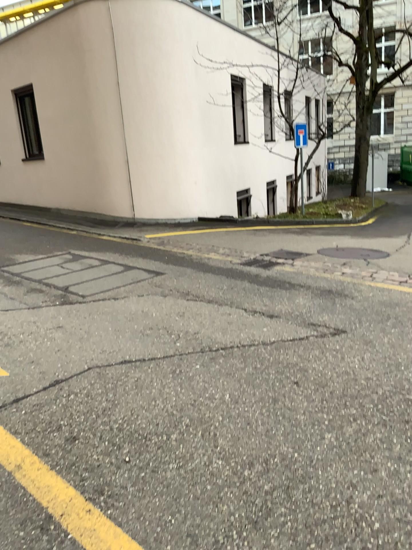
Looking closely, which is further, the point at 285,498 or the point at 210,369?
the point at 210,369

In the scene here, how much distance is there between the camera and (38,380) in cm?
312

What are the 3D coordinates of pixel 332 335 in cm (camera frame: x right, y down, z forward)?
(102, 53, 368)

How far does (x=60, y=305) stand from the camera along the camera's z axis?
457 centimetres

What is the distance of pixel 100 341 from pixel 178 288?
1400 mm

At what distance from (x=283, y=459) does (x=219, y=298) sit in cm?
244

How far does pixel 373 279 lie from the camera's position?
498 centimetres

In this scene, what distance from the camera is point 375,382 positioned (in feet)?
9.61

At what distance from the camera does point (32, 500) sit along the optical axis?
6.65 feet

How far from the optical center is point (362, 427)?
247 centimetres

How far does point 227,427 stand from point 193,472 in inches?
15.7

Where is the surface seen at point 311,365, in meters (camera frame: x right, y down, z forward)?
(0.74, 0.67, 3.20)

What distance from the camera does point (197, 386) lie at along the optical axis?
9.69 feet

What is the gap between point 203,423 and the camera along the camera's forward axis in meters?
2.56

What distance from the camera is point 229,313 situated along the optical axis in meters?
4.19

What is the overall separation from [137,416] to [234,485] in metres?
0.78

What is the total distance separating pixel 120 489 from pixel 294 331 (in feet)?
6.88

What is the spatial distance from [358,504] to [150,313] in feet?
8.65

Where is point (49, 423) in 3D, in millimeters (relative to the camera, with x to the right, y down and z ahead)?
(-889, 879, 2615)
